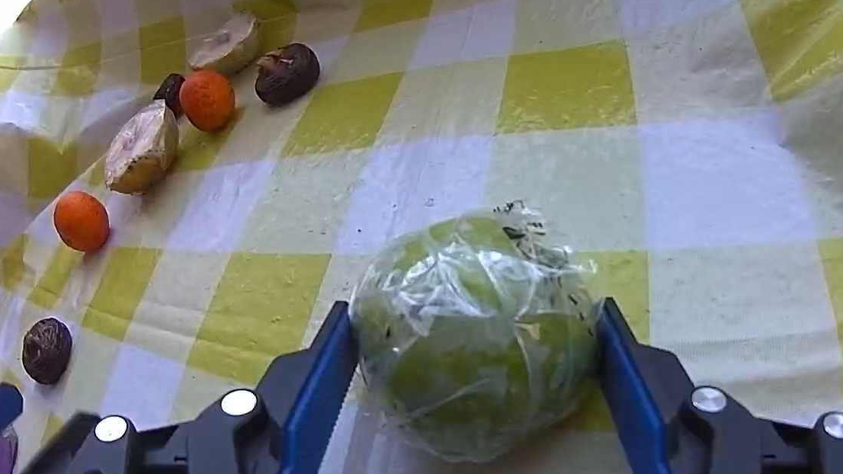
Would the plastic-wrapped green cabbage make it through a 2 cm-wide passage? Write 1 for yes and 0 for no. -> 0
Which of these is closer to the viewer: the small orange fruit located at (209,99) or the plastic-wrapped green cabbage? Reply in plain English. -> The plastic-wrapped green cabbage sits closer.
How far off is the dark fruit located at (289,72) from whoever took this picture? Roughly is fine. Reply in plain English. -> It's roughly 25 cm from the lens.
